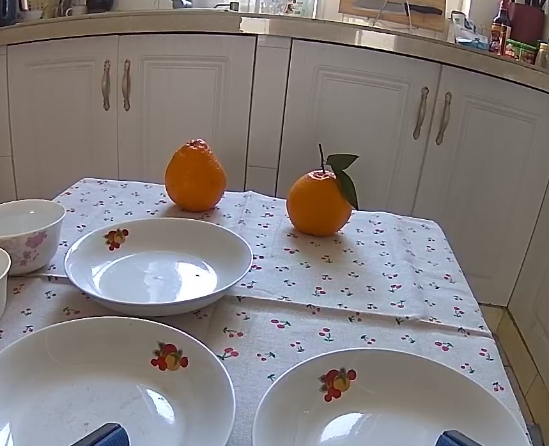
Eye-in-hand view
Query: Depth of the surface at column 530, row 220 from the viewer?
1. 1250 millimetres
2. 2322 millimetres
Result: 1.
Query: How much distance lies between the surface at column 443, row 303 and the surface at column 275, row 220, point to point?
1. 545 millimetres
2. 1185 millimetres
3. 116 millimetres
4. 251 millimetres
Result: 4.
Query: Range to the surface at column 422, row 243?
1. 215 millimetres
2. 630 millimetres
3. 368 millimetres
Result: 2.
